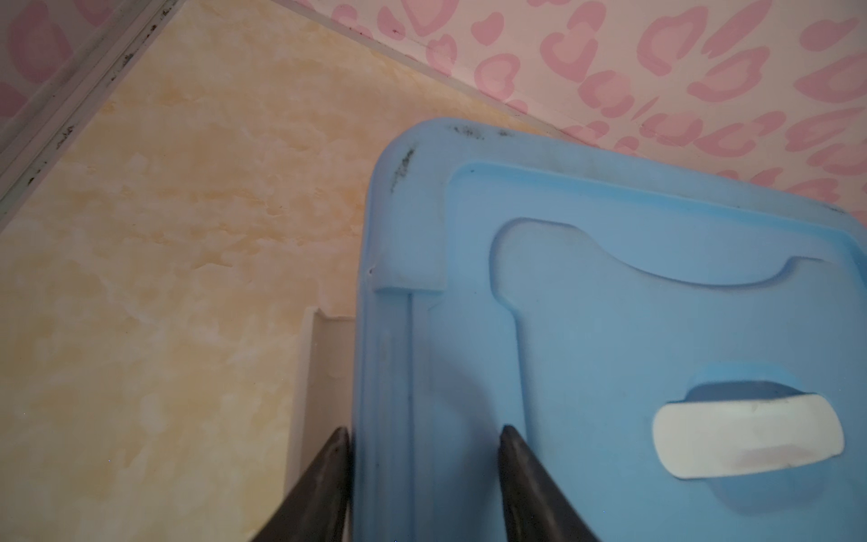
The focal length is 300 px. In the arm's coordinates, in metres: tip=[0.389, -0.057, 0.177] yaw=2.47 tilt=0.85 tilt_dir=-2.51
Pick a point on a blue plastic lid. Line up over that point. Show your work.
Blue plastic lid: pixel (582, 287)
Going straight down, the gripper lands at: (420, 445)
Error right in the image ≈ 0.071 m
Error up in the image ≈ 0.052 m
Image right, in the arm's axes = (cos(yaw), sin(yaw)) = (cos(2.47), sin(2.47)) = (-0.783, 0.622)
Image up, in the arm's axes = (-sin(yaw), cos(yaw)) = (-0.622, -0.783)
Move = error right × image right + error up × image up = 0.071 × (-0.783, 0.622) + 0.052 × (-0.622, -0.783) = (-0.088, 0.003) m
Target = tip + move = (0.389, -0.057) + (-0.088, 0.003) = (0.301, -0.054) m
Length of the move = √((-0.088)² + 0.003²) = 0.088 m
Lined up to begin with (within 0.02 m)? 0.088 ≥ 0.02, so no
